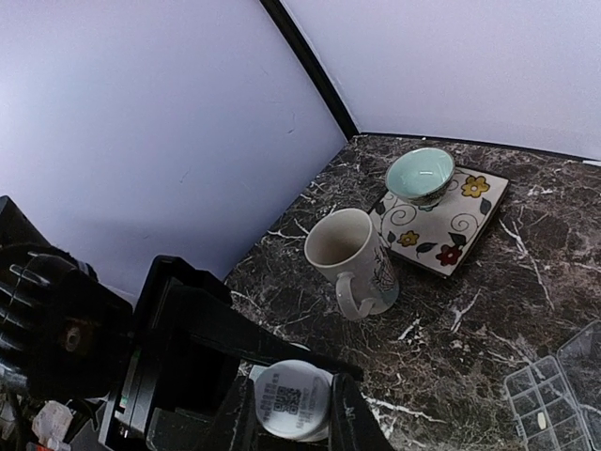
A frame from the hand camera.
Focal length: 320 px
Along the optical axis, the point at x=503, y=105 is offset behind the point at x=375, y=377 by 8.8 cm.
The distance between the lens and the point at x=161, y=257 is 14.9 cm.
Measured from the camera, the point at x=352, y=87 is 73.6 cm away.
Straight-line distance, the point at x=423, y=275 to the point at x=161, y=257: 39.0 cm.
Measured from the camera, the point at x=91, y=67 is 48.2 cm away.
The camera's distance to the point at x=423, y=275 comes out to 43.8 cm.
